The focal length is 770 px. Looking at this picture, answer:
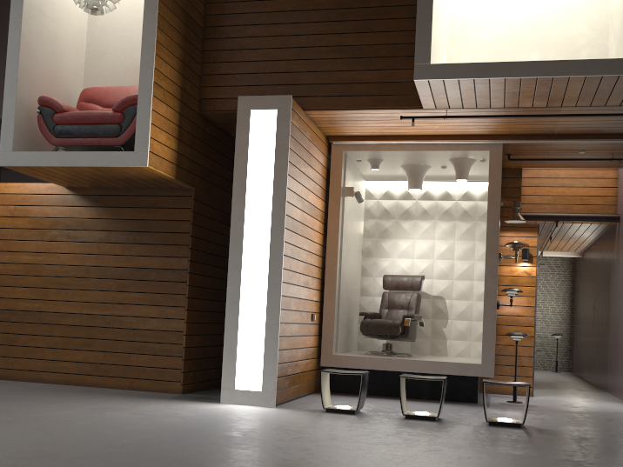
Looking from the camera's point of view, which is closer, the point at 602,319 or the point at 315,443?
the point at 315,443

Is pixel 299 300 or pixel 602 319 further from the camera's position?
pixel 602 319

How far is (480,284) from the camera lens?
10.4 metres

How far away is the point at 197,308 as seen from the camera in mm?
8555

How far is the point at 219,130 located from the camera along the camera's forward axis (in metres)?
9.12

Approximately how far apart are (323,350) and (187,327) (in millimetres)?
1751

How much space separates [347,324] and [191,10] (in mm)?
4276

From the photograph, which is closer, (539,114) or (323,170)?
(539,114)

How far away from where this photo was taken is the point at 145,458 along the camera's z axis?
4.46 meters

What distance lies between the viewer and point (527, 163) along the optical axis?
10.2 meters

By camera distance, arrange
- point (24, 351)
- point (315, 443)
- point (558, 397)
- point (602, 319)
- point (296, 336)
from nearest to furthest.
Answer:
point (315, 443)
point (296, 336)
point (24, 351)
point (558, 397)
point (602, 319)

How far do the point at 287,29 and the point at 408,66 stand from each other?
1.38 metres

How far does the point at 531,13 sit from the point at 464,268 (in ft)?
11.4

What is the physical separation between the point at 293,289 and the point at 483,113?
265 cm

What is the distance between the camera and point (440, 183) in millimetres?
10736

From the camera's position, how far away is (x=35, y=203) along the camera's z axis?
8836mm

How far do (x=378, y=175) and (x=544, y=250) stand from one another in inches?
252

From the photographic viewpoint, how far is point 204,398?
777 cm

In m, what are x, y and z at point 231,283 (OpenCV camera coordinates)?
(-0.80, 0.49, 7.65)

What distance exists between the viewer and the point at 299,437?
5560mm

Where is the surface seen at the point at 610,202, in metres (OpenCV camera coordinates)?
(4.46, -0.46, 11.56)

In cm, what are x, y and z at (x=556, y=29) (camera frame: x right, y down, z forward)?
(265, -220, 848)

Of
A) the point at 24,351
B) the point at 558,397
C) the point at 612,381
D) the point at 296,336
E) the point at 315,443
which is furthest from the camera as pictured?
the point at 612,381
